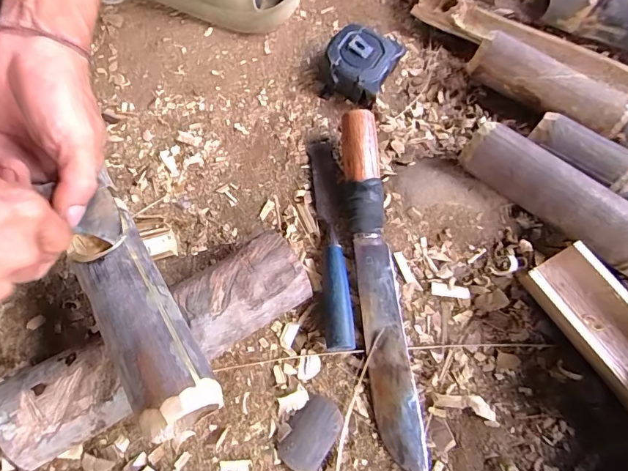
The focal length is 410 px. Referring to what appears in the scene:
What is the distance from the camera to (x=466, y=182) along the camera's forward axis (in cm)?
45.8

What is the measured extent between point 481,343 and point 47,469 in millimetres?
399

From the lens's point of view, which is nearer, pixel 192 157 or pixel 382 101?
pixel 192 157

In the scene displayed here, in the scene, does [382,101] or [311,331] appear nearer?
[311,331]

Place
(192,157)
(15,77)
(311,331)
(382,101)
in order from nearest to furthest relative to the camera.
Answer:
(15,77) < (311,331) < (192,157) < (382,101)

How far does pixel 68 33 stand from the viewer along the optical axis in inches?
9.32

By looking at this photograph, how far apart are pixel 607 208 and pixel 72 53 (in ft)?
1.479

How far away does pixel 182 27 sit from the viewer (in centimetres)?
53.5

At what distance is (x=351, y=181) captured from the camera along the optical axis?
424 millimetres

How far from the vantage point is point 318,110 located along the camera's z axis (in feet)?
1.632

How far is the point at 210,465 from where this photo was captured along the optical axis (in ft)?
1.118

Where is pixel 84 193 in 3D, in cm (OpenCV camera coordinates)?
(-14.6, -2.6, 25.0)

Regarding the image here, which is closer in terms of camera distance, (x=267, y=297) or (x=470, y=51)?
(x=267, y=297)

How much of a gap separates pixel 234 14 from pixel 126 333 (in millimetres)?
423

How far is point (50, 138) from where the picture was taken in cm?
23.1

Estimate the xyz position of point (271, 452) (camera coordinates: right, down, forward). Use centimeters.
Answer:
(-3.7, 18.7, 35.2)

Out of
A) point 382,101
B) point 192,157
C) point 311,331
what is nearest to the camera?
point 311,331

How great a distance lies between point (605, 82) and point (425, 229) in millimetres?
277

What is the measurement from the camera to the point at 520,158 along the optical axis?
16.50 inches

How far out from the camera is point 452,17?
0.540 m

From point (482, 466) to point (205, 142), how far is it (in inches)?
16.53

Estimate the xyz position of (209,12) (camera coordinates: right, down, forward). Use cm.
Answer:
(-13.5, -28.3, 52.3)

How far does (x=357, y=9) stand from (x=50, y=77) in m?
0.461
